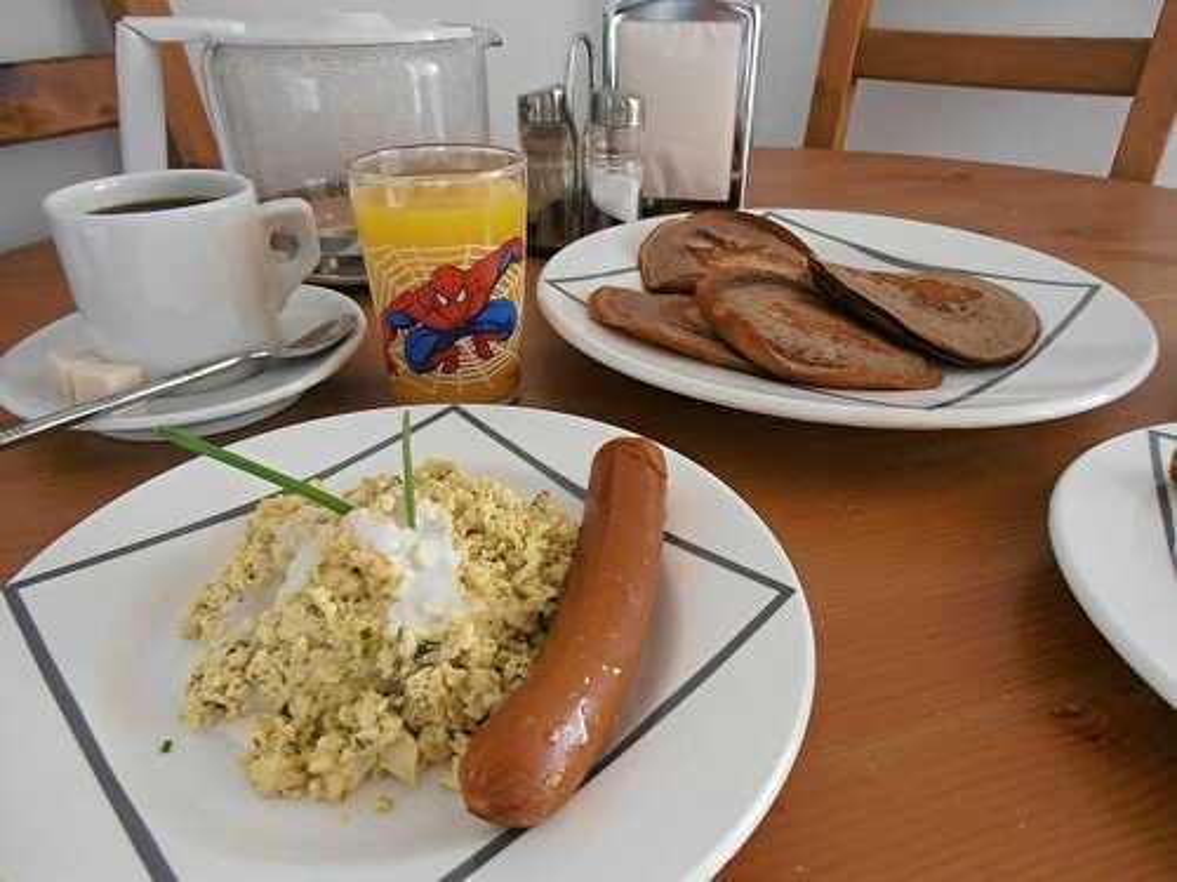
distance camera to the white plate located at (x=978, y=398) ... 44cm
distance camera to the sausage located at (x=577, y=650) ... 31cm
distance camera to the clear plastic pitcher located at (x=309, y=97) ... 56cm
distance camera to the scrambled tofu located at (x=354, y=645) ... 33cm
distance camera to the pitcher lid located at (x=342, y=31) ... 52cm
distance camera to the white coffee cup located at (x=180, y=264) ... 45cm
